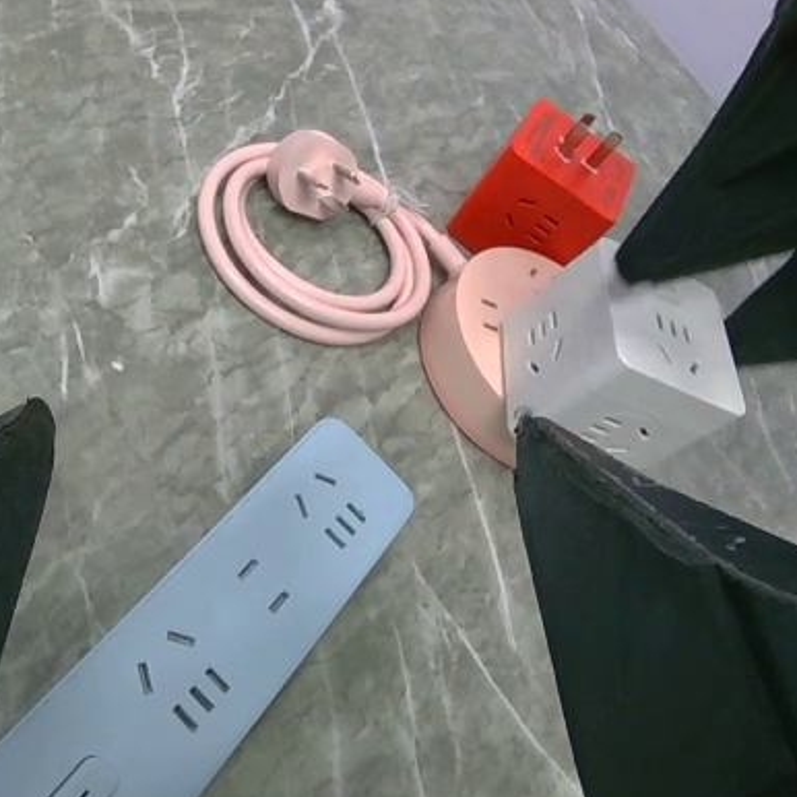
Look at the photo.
- Does nudging the light blue power strip on its left side, as the camera sees it, move it closer or farther, relative to the plug?
- Closer.
- Of the light blue power strip or the plug, which would a left-moving sweep hit last?
- The light blue power strip.
- Pulled directly away from the camera, would the light blue power strip lead the way ahead of the plug?
- No.
- Turn the image upside down: which of the plug or the pink round socket would now appear higher?
- The pink round socket.
